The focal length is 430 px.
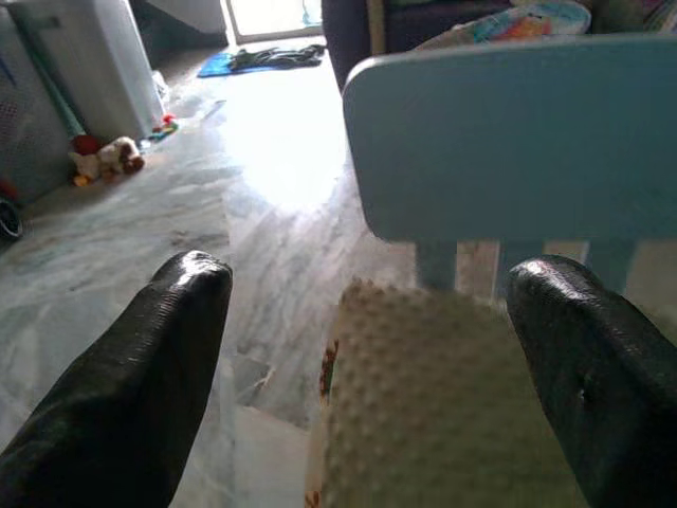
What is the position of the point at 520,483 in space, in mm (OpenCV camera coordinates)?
(138, 178, 336)

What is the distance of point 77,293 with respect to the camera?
1.136 m

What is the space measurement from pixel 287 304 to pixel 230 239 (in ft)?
1.048

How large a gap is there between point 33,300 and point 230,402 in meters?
0.675

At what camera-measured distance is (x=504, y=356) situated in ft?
1.302

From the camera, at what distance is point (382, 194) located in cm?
44.0

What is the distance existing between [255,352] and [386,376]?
23.64 inches

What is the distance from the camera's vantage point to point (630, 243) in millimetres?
443

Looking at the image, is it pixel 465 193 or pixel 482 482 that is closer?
pixel 482 482

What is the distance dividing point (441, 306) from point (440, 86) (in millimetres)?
213

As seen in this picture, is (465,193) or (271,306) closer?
(465,193)

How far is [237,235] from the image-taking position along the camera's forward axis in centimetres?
124.8

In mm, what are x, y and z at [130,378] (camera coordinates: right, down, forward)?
(-30, 17, 60)

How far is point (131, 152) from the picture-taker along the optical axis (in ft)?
5.201

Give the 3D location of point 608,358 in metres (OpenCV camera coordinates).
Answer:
(0.040, 0.016, 0.066)

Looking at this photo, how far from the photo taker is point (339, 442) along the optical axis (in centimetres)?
37.4

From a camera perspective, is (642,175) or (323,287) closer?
(642,175)

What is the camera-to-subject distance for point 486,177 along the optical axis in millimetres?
419

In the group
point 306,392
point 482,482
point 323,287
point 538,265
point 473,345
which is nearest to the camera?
point 538,265

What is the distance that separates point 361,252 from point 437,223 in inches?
27.07

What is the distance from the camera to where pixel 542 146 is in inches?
15.67

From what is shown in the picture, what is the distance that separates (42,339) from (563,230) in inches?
44.72

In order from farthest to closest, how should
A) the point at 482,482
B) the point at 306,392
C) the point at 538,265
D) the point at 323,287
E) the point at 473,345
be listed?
1. the point at 323,287
2. the point at 306,392
3. the point at 473,345
4. the point at 482,482
5. the point at 538,265
